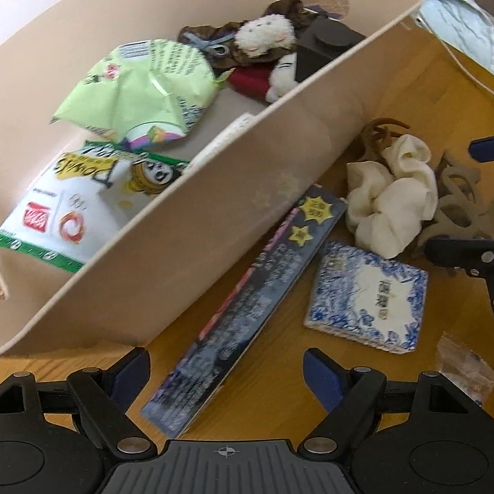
**Question:** How wide does the hand have to open to take the long dark box @ [245, 305] in inches? Answer in JSON.
**Answer:** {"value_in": 0.9}

**Question:** camera to the long dark box @ [245, 305] distance pls
Answer in inches. Answer in JSON.
**Answer:** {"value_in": 6.4}

**Question:** Camera-to-beige bin @ [211, 237] range in inches? Answer in JSON.
**Answer:** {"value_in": 4.7}

